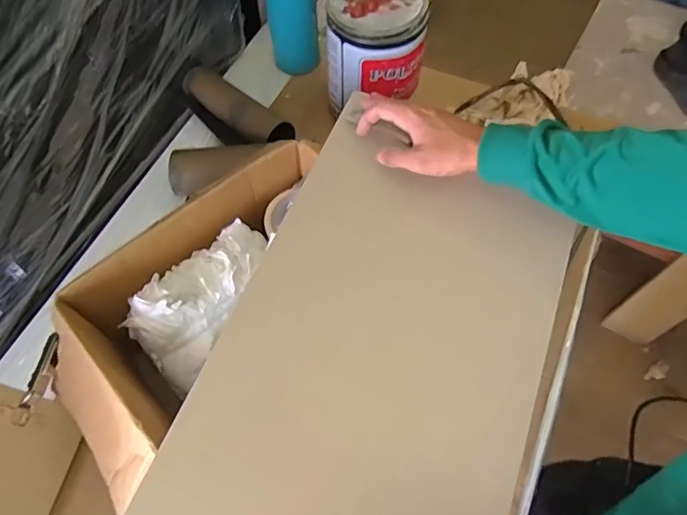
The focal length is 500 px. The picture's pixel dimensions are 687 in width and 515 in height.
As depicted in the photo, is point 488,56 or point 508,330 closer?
point 508,330

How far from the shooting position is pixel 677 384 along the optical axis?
1481 mm

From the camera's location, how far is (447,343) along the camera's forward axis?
0.666 m

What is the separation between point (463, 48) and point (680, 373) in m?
1.577

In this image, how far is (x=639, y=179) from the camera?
1.478ft

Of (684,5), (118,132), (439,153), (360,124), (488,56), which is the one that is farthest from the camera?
(488,56)

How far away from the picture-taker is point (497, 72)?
234.1 centimetres

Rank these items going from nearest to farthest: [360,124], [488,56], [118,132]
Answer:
[360,124] < [118,132] < [488,56]

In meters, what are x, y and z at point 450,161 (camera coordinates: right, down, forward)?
(0.113, -0.102, 0.533)

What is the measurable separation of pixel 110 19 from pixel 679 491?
2.775 ft

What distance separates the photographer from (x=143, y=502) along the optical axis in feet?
1.521

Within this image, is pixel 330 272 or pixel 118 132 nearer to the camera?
pixel 330 272

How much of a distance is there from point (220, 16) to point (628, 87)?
950 mm

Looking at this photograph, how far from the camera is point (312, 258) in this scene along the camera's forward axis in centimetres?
66.0

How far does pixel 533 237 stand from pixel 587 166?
181 mm

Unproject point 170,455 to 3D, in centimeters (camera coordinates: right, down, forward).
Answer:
(-17.2, 19.8, 50.2)

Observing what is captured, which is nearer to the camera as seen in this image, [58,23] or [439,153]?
[439,153]

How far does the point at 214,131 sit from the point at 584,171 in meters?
0.642

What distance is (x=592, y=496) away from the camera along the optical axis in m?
0.614

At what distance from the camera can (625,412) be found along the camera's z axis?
59.71 inches

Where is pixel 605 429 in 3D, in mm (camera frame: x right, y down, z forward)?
(789, 519, 1521)

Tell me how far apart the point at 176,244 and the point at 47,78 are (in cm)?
26.4

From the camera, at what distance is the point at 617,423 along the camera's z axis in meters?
1.512
